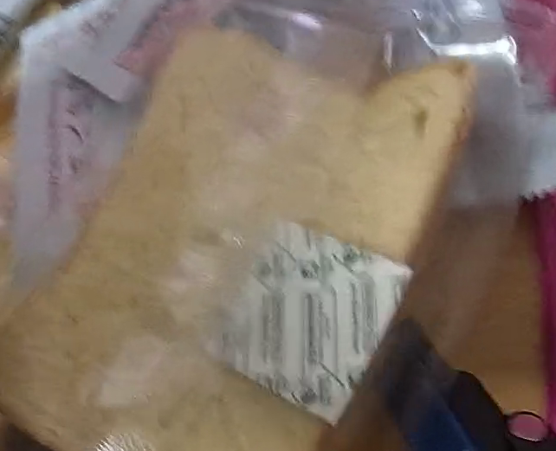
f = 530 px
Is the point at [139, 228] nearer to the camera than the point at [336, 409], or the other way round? the point at [336, 409]
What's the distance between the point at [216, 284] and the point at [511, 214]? about 73 millimeters
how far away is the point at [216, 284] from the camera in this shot about 104 millimeters
